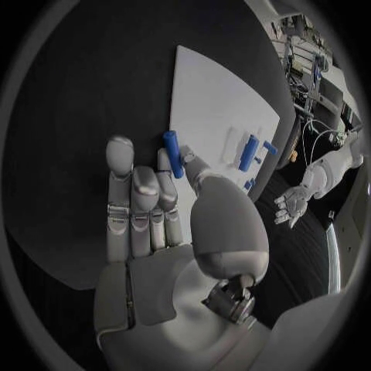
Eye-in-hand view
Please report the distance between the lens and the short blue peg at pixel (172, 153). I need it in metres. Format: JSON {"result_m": 0.124}
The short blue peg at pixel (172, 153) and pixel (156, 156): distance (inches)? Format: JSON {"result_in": 0.9}
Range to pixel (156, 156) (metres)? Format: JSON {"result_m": 0.128}
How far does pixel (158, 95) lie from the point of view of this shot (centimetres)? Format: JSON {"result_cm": 8.9}
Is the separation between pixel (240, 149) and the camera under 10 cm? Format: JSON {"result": false}
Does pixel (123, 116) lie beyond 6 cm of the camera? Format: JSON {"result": true}
